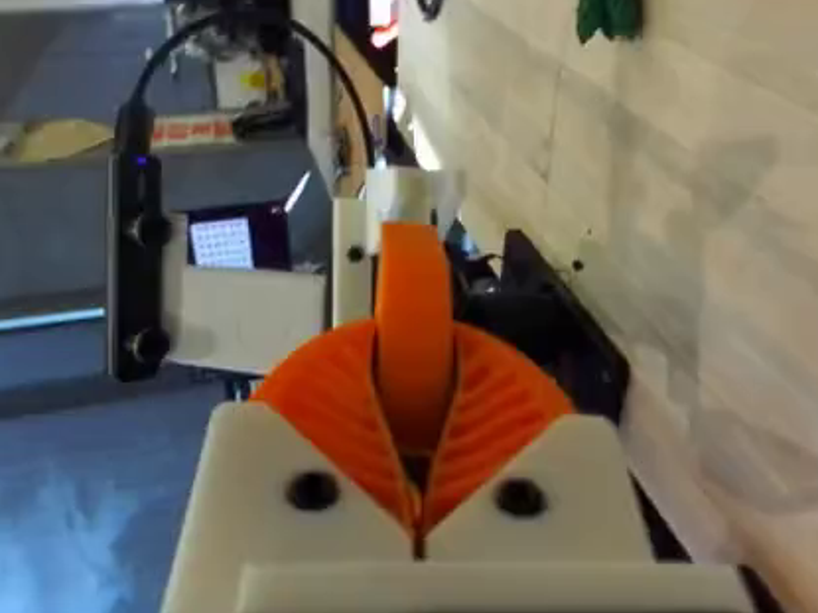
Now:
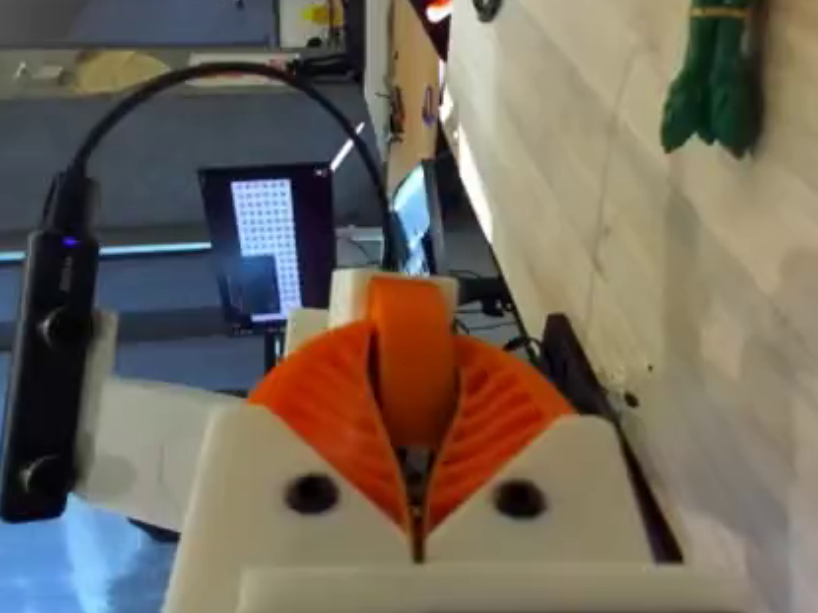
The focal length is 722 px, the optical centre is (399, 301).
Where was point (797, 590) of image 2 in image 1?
[708, 332]
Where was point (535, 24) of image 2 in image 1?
[471, 5]
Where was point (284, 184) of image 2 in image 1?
[241, 223]
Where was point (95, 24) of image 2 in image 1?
[32, 103]
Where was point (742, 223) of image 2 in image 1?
[641, 88]
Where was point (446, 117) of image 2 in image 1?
[399, 115]
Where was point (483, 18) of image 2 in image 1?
[429, 18]
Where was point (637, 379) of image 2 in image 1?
[582, 247]
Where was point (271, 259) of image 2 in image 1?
hidden
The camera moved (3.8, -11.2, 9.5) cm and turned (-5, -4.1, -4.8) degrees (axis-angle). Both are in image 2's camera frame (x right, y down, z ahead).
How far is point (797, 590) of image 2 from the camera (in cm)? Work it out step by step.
Match in image 1: (708, 332)
Lens distortion: small
With the camera's turn undone = (708, 332) rotated by (5, 4.1, 4.8) degrees = (769, 298)
Parallax in y = 298 - 590 = -292 px
Pixels from centre = 298 - 301 = -3 px
Depth = (focal length · move down - pixels from centre · move ahead) / parallax = (722 · (-11.2) - (-3) · 9.5) / (-292) = (-8086.4 - (-28.5)) / (-292) = -8057.9 / (-292) = 27.6 cm
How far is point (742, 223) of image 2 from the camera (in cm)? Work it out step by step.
Match in image 1: (641, 88)
Lens distortion: small
With the camera's turn undone = (641, 88) rotated by (5, 4.1, 4.8) degrees = (729, 35)
Parallax in y = 35 - 223 = -188 px
Pixels from centre = 35 - 301 = -266 px
Depth = (focal length · move down - pixels from centre · move ahead) / parallax = (722 · (-11.2) - (-266) · 9.5) / (-188) = (-8086.4 - (-2527)) / (-188) = -5559.4 / (-188) = 29.6 cm
